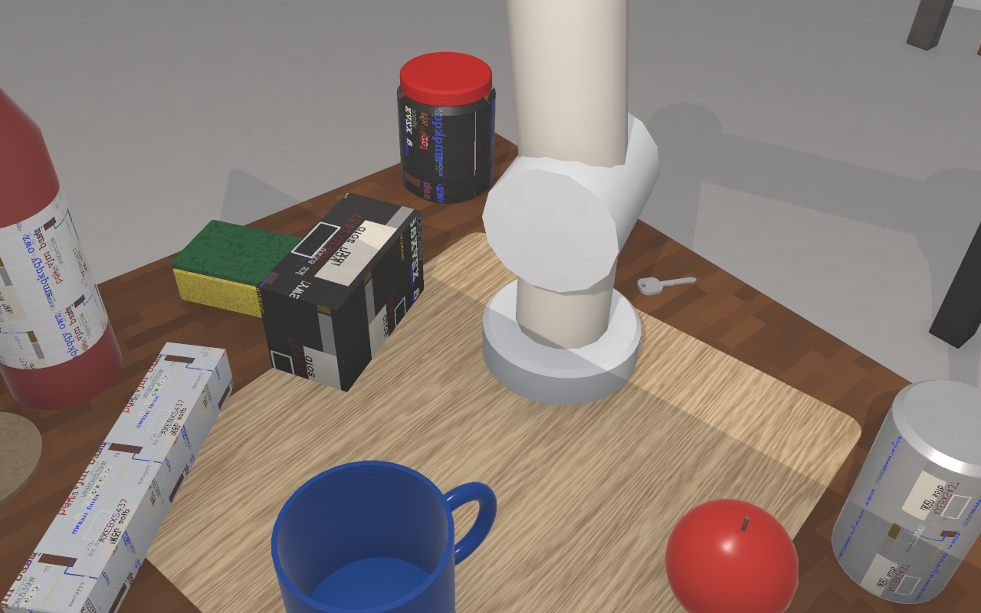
<question>what depth is point (149,581) at</question>
<answer>49.5 centimetres</answer>
<question>Distance, the mug at (374,541) to the jar at (446,126)?</question>
<answer>37.8 centimetres</answer>
<question>Along the viewing direction, how far away is point (508,117)?</question>
<answer>236.8 centimetres</answer>
<question>Can you tell how far point (85,158) is from the camera?</question>
<answer>216.6 centimetres</answer>
<question>Please give distance of point (303,152) from the box at (342,290).</question>
<answer>172.5 centimetres</answer>
<question>Which is more close to camera, the box at (342,290) or the key at (657,286)?</question>
<answer>the box</answer>
<question>Please report the distance between the lens and the mug at (374,541).</question>
<answer>49.2 centimetres</answer>
<question>am i right that the jar at (446,126) is further from camera than point (404,565)</question>
<answer>yes</answer>
